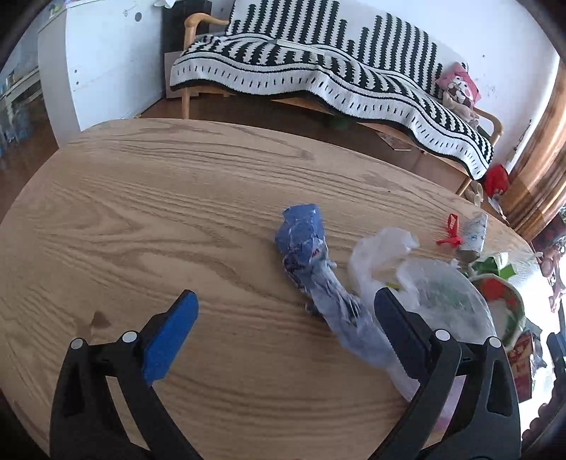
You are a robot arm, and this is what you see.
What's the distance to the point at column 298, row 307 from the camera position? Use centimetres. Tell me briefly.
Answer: That's 14.8 centimeters.
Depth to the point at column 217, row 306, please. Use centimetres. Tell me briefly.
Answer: I'd say 13.8 centimeters.
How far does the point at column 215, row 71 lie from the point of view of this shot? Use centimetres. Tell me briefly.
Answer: Depth: 67.9 centimeters.
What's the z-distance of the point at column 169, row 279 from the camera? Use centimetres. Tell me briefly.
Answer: I'd estimate 14.1 centimeters.
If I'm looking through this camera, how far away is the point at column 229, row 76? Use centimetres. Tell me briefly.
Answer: About 69.6 centimeters.
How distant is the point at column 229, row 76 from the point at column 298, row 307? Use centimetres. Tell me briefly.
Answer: The distance is about 89.6 centimeters.
